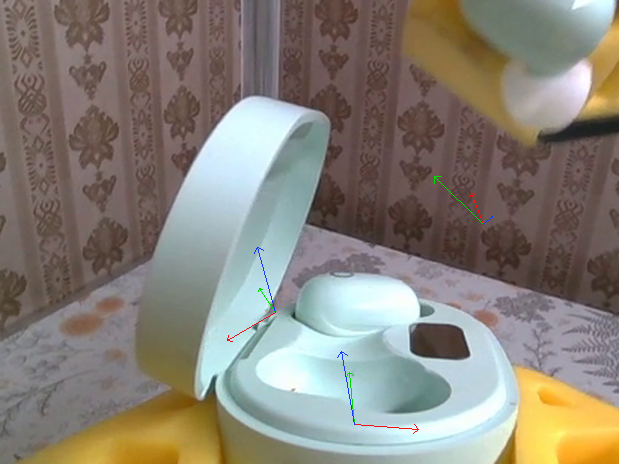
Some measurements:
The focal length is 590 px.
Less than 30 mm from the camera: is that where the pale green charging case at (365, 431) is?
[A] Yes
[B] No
B
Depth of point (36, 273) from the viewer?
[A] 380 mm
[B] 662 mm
B
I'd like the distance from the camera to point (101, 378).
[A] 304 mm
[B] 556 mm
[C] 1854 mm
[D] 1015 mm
B
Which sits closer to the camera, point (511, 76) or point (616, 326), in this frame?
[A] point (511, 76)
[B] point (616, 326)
A
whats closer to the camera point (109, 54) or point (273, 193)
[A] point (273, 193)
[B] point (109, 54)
A
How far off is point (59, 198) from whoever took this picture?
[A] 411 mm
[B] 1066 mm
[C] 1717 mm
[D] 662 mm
D
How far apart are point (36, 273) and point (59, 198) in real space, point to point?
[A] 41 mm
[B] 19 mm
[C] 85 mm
C
